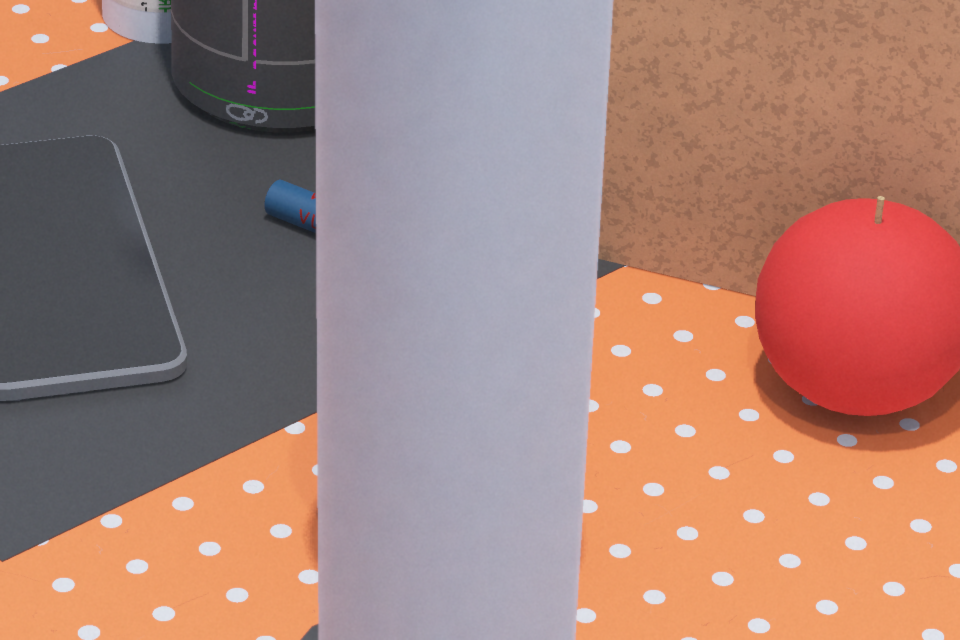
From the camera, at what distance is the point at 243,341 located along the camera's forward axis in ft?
4.024

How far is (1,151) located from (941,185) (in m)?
0.368

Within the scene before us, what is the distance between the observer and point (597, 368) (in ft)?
4.016

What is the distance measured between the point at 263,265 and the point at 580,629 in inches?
9.18

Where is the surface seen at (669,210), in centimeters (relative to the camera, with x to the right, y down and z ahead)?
(7.1, -4.1, 125.7)

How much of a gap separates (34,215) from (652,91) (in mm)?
241

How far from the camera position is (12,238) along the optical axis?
4.131 ft

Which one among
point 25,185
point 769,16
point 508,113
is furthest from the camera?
point 25,185

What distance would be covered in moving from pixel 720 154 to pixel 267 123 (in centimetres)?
20.0

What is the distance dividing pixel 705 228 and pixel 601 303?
4.8 cm

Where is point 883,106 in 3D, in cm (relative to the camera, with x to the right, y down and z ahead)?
(14.5, -7.7, 120.1)

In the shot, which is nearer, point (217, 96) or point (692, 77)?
point (692, 77)

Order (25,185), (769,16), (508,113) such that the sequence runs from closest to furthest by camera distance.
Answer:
(508,113) < (769,16) < (25,185)

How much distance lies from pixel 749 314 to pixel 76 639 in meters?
0.305

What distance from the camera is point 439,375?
2.212ft

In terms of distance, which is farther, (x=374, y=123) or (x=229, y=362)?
(x=229, y=362)

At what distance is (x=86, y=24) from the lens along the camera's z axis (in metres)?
1.406

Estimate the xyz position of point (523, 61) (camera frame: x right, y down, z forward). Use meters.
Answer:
(0.008, -0.049, 0.630)

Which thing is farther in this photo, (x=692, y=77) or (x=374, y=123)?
(x=692, y=77)

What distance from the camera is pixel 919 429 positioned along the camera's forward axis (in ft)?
3.947

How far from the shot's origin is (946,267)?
1173 mm

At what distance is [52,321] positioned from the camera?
121.7 cm

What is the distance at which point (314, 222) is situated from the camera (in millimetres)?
1277
